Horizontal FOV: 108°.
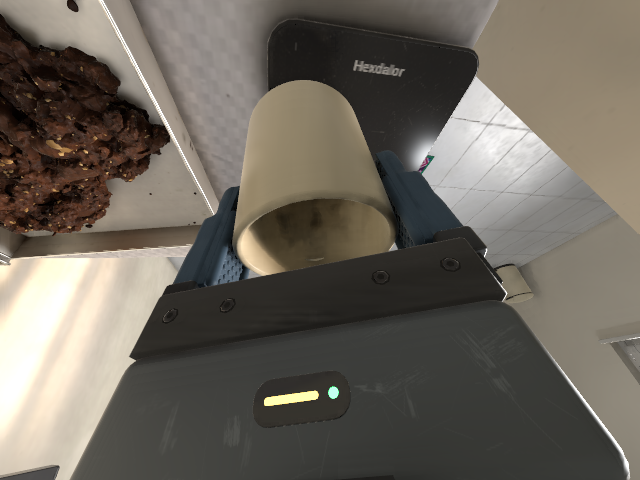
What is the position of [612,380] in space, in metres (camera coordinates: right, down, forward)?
(2.474, 1.188, 1.989)

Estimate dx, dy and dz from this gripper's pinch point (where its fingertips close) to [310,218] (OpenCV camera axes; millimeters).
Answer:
(-1, 17, 22)

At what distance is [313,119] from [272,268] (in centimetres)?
8.3

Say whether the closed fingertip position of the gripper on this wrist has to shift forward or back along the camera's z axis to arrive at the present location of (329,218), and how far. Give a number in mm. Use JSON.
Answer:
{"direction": "forward", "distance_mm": 19}

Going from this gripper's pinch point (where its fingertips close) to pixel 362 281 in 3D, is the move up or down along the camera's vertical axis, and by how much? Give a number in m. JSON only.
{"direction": "down", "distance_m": 0.043}

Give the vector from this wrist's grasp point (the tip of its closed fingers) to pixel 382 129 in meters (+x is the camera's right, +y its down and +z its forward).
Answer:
(0.065, -0.074, 0.075)

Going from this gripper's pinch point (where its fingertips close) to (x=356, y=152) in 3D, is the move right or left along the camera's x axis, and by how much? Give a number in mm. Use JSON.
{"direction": "right", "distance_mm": 22}

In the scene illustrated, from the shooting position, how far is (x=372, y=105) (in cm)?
20.5

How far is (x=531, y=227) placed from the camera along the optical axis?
1.986 m

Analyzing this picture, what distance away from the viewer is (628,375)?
1.898m

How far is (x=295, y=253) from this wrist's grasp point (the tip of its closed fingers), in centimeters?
4.3

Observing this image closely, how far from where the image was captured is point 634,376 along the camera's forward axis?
187.3 centimetres

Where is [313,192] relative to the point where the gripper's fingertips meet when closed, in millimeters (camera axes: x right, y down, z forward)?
(3, 15, -66)

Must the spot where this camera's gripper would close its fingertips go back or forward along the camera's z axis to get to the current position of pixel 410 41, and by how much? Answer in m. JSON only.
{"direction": "forward", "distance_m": 0.020}

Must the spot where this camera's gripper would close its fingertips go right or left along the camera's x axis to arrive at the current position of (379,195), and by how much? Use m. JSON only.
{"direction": "right", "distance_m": 0.030}

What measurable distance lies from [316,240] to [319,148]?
0.245 ft

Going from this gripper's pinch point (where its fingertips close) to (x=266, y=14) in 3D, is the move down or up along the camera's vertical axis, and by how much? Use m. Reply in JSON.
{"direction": "up", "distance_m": 0.124}

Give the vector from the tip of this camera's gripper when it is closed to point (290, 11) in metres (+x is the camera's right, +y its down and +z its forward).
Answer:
(-0.015, -0.126, 0.013)

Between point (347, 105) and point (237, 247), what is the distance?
10.4cm

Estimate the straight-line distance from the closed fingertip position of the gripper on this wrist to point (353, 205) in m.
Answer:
0.031
